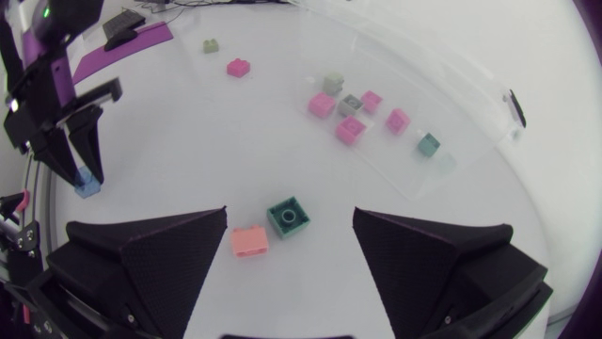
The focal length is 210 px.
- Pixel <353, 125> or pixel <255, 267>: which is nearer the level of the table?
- pixel <255, 267>
